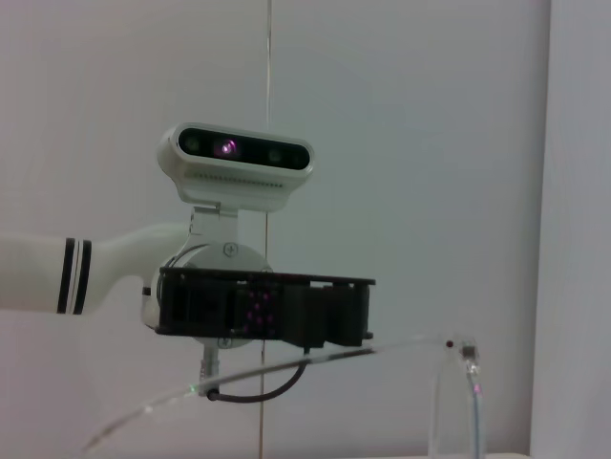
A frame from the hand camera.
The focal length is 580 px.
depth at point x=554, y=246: 75.8 cm.
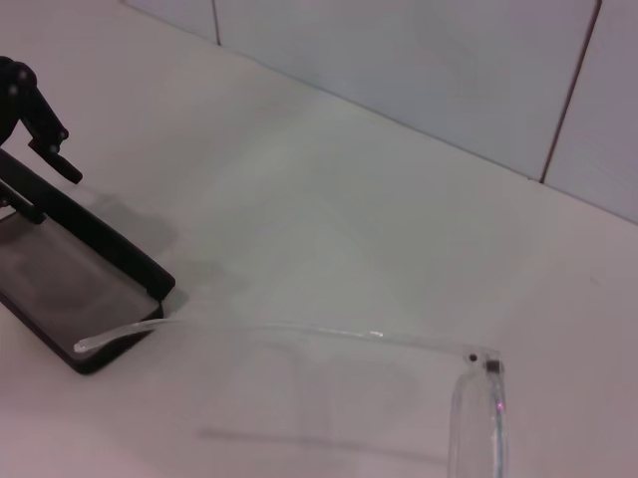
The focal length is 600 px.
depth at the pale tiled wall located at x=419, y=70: 57.0 cm.
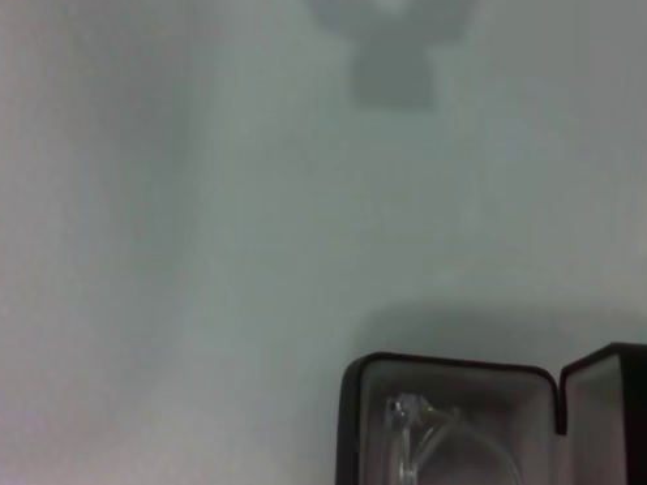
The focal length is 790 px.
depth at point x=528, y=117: 26.3 cm.
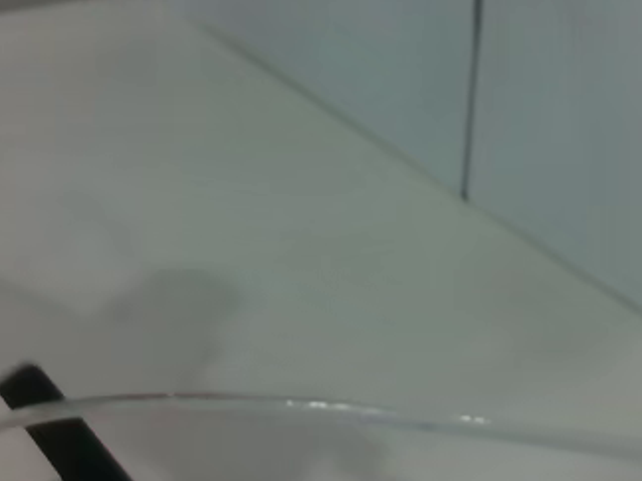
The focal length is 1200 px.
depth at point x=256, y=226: 70.2 cm.
